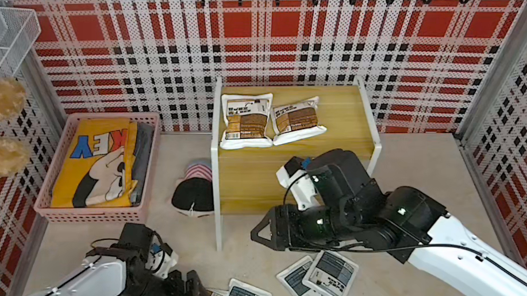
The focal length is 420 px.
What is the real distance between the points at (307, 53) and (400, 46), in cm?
23.5
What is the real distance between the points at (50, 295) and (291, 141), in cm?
44.3
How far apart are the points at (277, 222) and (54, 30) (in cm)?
76.9
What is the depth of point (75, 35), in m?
1.03
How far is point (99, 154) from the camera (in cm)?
108.8
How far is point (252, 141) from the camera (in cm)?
74.5
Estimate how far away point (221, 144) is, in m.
0.75
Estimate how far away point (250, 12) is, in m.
0.99
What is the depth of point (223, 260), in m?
0.98
